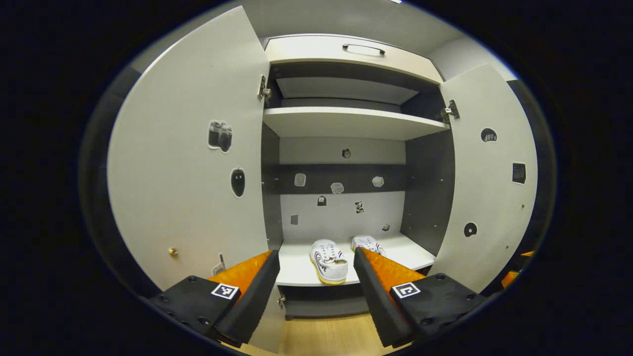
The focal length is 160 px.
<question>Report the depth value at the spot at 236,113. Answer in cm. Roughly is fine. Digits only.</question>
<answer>19</answer>
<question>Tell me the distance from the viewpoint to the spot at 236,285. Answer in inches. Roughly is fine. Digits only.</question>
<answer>3</answer>
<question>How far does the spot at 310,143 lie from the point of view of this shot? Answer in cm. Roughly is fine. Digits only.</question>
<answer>58</answer>
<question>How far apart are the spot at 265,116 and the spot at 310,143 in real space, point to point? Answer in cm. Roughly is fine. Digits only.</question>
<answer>26</answer>
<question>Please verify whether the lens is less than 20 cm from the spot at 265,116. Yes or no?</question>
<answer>No</answer>
